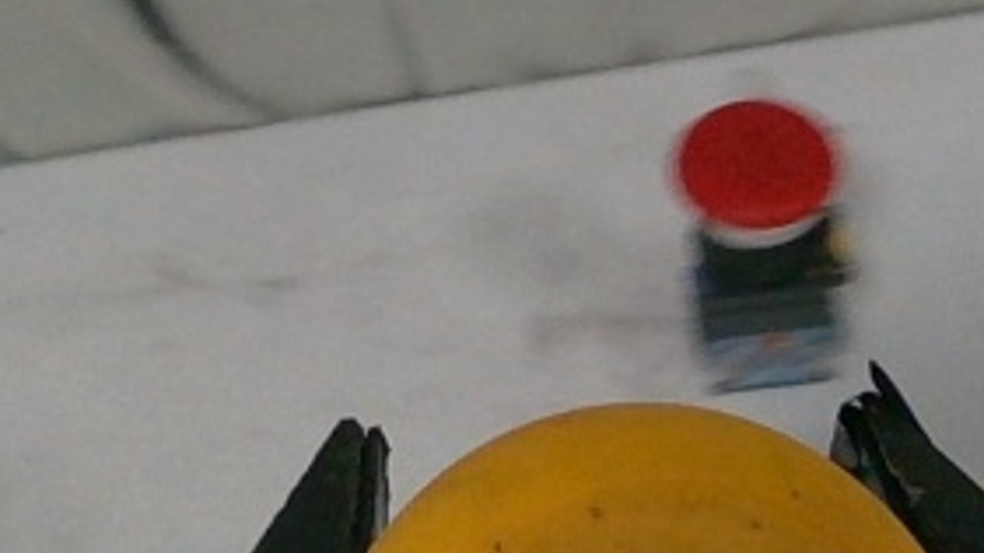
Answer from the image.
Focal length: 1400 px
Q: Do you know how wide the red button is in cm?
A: 3.6 cm
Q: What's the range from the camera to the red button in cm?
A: 31.4 cm
